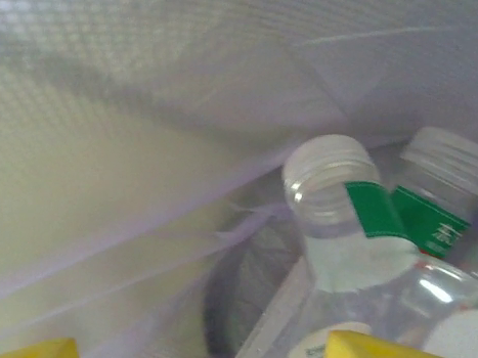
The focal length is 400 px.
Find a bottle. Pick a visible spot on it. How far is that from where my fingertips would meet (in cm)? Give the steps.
Where the fingertips would meet: pixel (201, 353), depth ≈ 9.3 cm
Bottle: pixel (451, 175), depth ≈ 17.0 cm
Ahead = object depth − fingertip depth = 17.0 − 9.3 = 7.7 cm
Right of the fingertips ≈ 10.9 cm
Down from the fingertips ≈ -4.6 cm
Total distance = √(ahead² + right² + down²) = √(7.7² + 10.9² + (-4.6)²) = 14.1 cm
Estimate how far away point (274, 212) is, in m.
0.227
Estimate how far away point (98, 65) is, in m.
0.090
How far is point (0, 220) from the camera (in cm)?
11.1
